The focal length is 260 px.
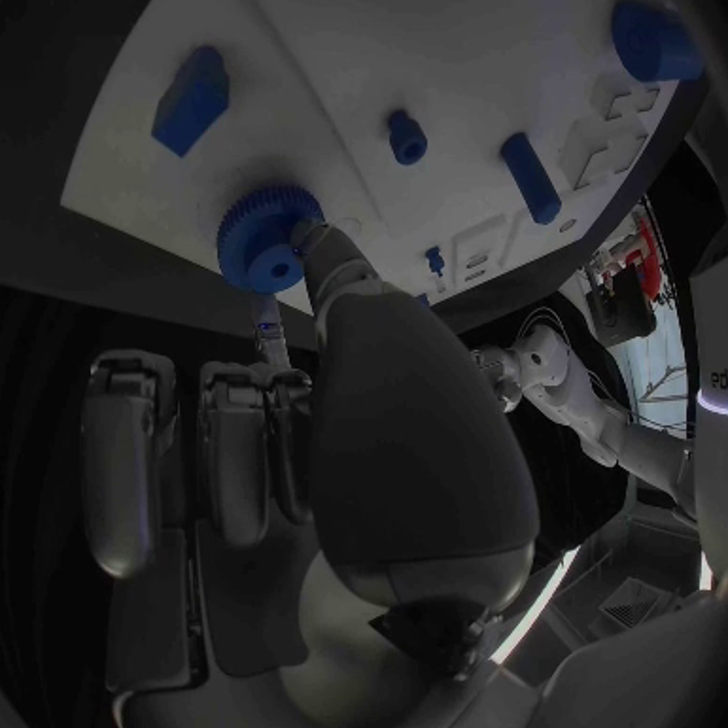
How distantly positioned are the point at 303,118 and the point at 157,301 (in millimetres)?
174

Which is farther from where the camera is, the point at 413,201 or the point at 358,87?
the point at 413,201

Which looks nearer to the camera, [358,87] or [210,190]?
[358,87]

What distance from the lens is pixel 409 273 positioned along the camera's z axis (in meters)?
0.25

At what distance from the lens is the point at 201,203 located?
9.8 centimetres

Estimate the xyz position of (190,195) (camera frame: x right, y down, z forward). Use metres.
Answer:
(-0.083, -0.065, 0.091)

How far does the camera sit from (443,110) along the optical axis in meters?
0.08

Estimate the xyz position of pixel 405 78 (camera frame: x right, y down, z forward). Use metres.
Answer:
(0.018, -0.080, 0.067)

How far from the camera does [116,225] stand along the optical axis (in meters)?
0.08

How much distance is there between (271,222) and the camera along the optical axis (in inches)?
4.42

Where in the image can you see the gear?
(269,237)

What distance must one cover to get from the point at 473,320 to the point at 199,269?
0.62 meters

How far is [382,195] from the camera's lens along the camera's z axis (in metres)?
0.12

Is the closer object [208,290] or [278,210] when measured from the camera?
[278,210]

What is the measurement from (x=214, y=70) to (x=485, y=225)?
221mm

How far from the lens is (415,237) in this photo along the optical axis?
194 mm

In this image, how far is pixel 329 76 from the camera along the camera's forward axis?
2.35 inches
